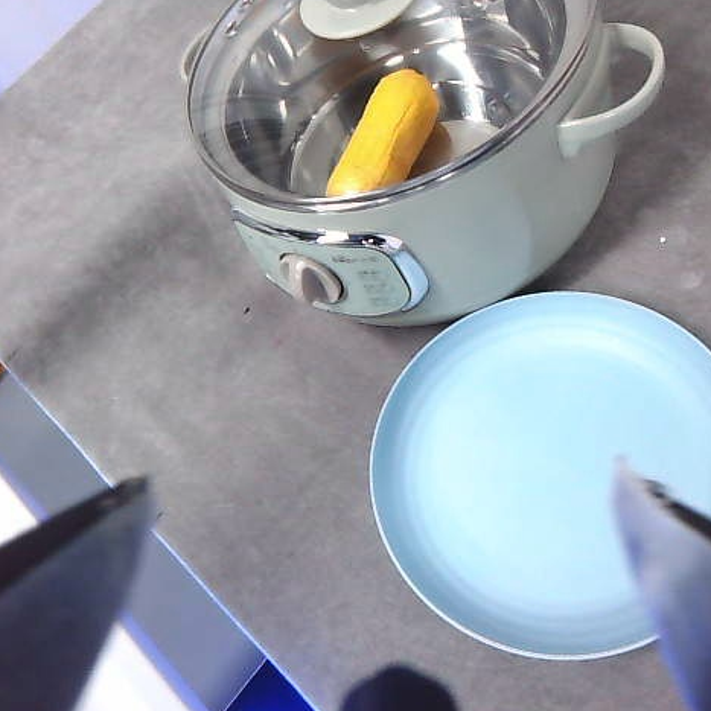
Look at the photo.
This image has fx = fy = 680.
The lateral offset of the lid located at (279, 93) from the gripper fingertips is 7 centimetres to the left.
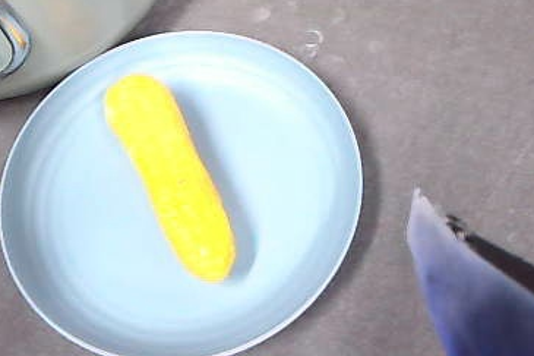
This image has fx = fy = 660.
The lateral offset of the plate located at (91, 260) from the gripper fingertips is 5 centimetres to the left.
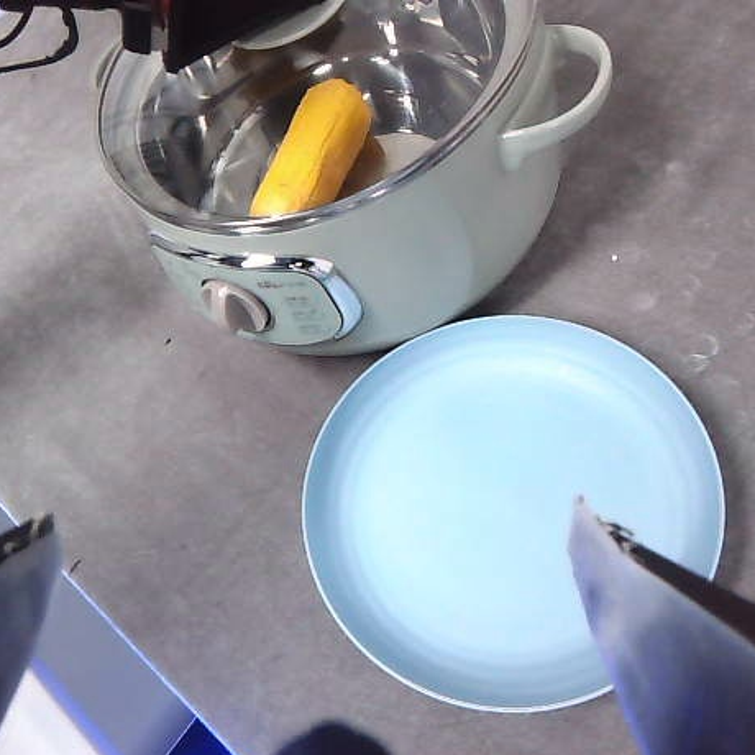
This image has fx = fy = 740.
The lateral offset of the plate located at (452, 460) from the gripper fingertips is 7 centimetres to the right.
